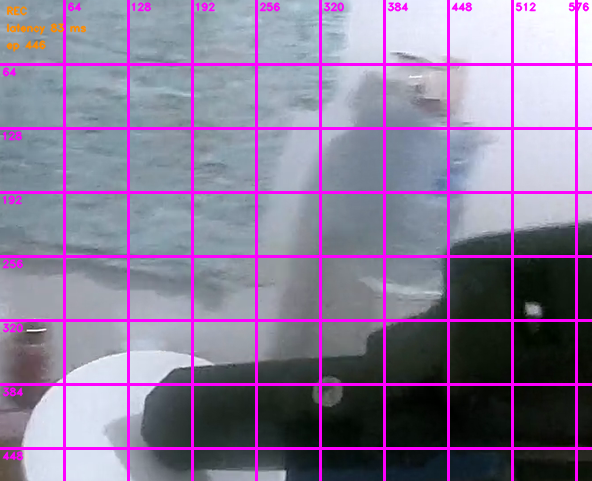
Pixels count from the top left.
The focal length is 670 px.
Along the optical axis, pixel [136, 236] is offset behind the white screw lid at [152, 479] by 1.34 m.
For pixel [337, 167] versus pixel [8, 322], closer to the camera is pixel [8, 322].
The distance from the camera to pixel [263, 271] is 1.61 m.
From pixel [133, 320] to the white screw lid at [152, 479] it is 1.45 m.
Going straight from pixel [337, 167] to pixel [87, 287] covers 0.65 m.
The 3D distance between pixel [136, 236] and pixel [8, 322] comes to 0.35 m.
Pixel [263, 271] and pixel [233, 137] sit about 0.34 m from each other.
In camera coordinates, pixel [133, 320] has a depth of 1.52 m.
